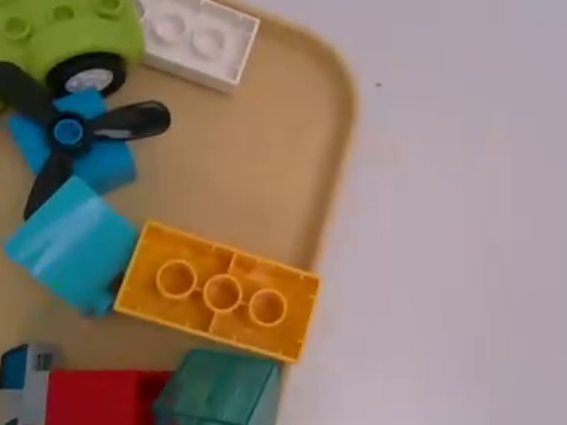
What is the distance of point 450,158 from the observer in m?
0.260

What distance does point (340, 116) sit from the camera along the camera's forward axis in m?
0.252

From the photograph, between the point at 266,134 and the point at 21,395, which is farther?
the point at 266,134

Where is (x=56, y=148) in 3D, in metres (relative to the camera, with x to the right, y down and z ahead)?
(-0.075, -0.021, 0.202)

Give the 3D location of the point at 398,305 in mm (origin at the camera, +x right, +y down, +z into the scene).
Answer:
(47, 38, 237)

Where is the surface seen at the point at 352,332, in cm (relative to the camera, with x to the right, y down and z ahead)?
(2.7, 4.8, 23.0)

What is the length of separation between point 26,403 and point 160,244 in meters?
0.065

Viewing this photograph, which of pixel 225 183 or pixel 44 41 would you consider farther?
pixel 225 183

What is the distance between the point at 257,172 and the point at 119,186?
53 mm

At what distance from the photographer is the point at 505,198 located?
0.851ft

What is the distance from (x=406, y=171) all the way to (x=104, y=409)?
0.152 meters

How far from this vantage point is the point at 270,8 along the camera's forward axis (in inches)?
10.43

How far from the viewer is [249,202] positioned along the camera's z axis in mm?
235

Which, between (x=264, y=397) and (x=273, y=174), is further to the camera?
(x=273, y=174)

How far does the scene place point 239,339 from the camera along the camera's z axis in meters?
0.200

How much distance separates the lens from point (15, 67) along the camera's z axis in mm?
206

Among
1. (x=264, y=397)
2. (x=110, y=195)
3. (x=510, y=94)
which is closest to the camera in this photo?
(x=264, y=397)

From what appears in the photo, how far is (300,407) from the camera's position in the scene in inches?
8.61

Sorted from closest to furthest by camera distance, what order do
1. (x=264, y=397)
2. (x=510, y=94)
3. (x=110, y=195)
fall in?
(x=264, y=397) → (x=110, y=195) → (x=510, y=94)

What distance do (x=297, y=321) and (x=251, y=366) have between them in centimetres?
2.3

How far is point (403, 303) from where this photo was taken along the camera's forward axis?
23.7 centimetres

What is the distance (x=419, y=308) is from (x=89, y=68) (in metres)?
0.154

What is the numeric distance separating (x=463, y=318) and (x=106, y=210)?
5.78 inches
